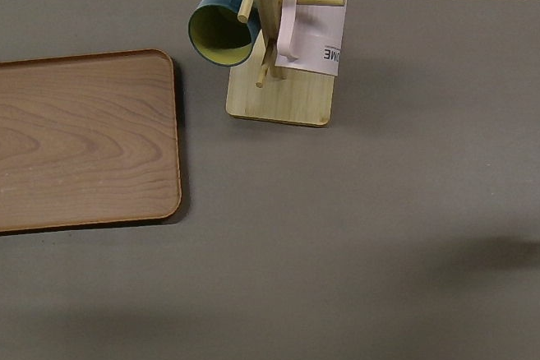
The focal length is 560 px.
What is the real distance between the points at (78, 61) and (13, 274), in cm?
34.1
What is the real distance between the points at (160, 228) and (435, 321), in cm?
43.9
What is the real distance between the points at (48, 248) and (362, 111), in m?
0.521
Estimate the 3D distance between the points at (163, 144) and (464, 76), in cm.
47.7
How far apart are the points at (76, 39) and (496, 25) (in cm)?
65.8
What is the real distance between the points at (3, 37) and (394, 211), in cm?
66.7
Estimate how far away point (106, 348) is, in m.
0.841
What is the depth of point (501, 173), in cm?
87.0
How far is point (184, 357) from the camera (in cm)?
84.2
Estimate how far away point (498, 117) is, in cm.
87.7
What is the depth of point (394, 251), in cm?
85.2
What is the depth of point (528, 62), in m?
0.880
